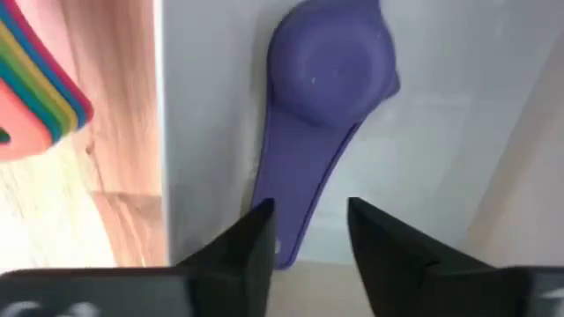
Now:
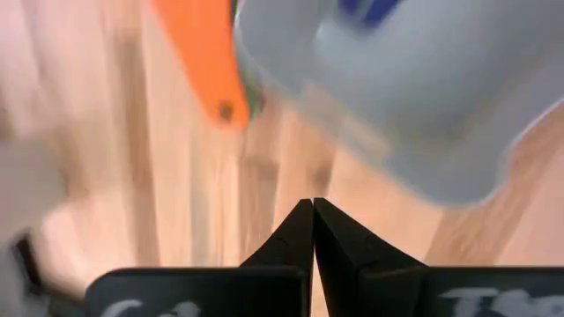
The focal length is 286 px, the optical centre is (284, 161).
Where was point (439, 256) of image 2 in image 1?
hidden
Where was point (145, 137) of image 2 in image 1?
out of view
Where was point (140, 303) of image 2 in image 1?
on the gripper
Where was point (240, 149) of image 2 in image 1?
[99, 186]
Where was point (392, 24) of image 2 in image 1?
out of view
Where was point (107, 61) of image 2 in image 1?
out of view
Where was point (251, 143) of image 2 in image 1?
[115, 174]
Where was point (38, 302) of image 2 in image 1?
out of view
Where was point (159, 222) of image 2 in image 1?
out of view
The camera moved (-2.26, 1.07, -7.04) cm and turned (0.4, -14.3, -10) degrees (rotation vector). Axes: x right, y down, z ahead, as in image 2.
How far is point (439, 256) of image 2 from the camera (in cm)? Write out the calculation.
In image 1: hidden, so can't triangulate
Depth by eye ≈ 22.2 cm
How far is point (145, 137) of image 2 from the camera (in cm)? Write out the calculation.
In image 1: out of view, so can't triangulate
Depth by eye ≈ 27.1 cm
